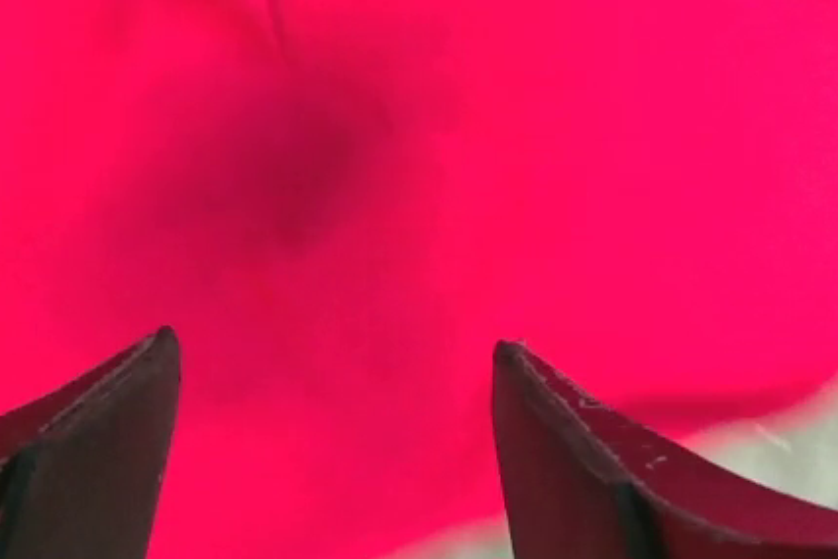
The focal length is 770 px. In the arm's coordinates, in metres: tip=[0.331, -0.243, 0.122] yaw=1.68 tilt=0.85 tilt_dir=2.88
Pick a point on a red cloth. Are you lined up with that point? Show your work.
Red cloth: pixel (356, 83)
Going straight down, the gripper lands at: (223, 285)
Offset right in the image ≈ 0.043 m
Offset up in the image ≈ 0.066 m
Image right, in the arm's axes = (cos(yaw), sin(yaw)) = (cos(1.68), sin(1.68)) = (-0.109, 0.994)
Image up, in the arm's axes = (-sin(yaw), cos(yaw)) = (-0.994, -0.109)
Move = offset right × image right + offset up × image up = 0.043 × (-0.109, 0.994) + 0.066 × (-0.994, -0.109) = (-0.070, 0.036) m
Target = tip + move = (0.331, -0.243) + (-0.070, 0.036) = (0.261, -0.207) m
Distance to move = √((-0.070)² + 0.036²) = 0.079 m
Lined up (within 0.02 m)? 0.079 ≥ 0.02, so no
